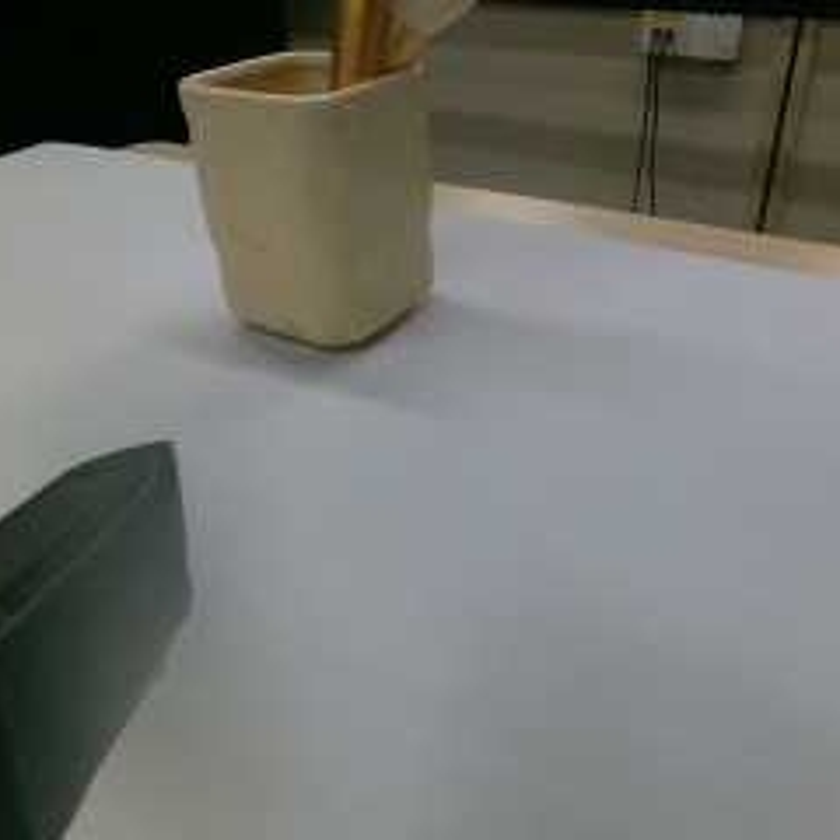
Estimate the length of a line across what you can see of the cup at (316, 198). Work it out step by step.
True span ≈ 9.5 cm
Edge pixels: (208, 221), (428, 175)
Span in pixels = √((428 − 208)² + (221 − 175)²) = 225 px
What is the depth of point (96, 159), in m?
0.594
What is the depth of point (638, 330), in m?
0.348
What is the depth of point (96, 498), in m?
0.075
